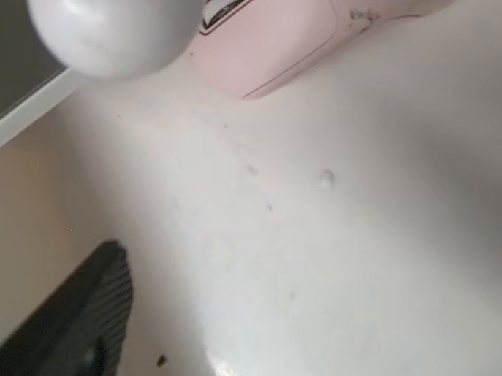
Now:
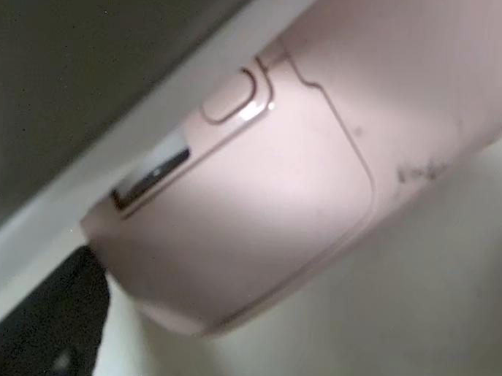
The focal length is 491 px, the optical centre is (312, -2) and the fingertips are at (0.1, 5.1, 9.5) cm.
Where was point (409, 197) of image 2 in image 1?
[358, 29]
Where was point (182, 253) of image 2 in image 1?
[232, 52]
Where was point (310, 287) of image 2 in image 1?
[301, 81]
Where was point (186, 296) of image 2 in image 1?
[232, 77]
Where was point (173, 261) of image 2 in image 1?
[227, 56]
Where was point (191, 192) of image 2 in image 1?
[242, 18]
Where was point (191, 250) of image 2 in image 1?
[237, 50]
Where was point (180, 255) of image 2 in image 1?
[231, 53]
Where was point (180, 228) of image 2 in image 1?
[233, 38]
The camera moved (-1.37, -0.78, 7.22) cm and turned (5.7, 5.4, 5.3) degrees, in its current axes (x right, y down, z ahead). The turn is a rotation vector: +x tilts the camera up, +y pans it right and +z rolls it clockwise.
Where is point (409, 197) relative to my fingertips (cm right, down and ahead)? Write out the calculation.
Same point in image 1: (358, 29)
Lens distortion: small
Corrected for the turn = (358, 29) rotated by (-5.7, -5.4, -5.3) degrees = (317, 76)
Parallax in y = 76 - 197 = -121 px
Pixels from centre = 76 - (-2) = 78 px
Depth = (focal length · move down - pixels from centre · move ahead) / parallax = (491 · (-0.78) - 78 · 7.22) / (-121) = (-382.98 - 563.16) / (-121) = -946.14 / (-121) = 7.8 cm
Right of the camera ≈ 1.5 cm
Down from the camera ≈ 3.0 cm
From the fingertips = (right, down, depth) - fingertips = (1.5, 3.0, 7.8) - (0.1, 5.1, 9.5) = (1.4, -2.1, -1.7) cm
If I closed now, would that point be between the fingertips? no
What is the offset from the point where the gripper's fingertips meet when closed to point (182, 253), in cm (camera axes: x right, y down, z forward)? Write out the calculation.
Same point in image 1: (232, 52)
Lens distortion: small
Corrected for the turn = (232, 52) rotated by (-5.7, -5.4, -5.3) degrees = (190, 113)
Parallax in y = 113 - 253 = -140 px
Pixels from centre = 113 - (-2) = 115 px
Depth = (focal length · move down - pixels from centre · move ahead) / parallax = (491 · (-0.78) - 115 · 7.22) / (-140) = (-382.98 - 830.3) / (-140) = -1213.28 / (-140) = 8.7 cm
Right of the camera ≈ -2.3 cm
Down from the camera ≈ 4.2 cm
From the fingertips = (right, down, depth) - fingertips = (-2.3, 4.2, 8.7) - (0.1, 5.1, 9.5) = (-2.4, -0.9, -0.8) cm
If I closed now, would that point be between the fingertips? maybe
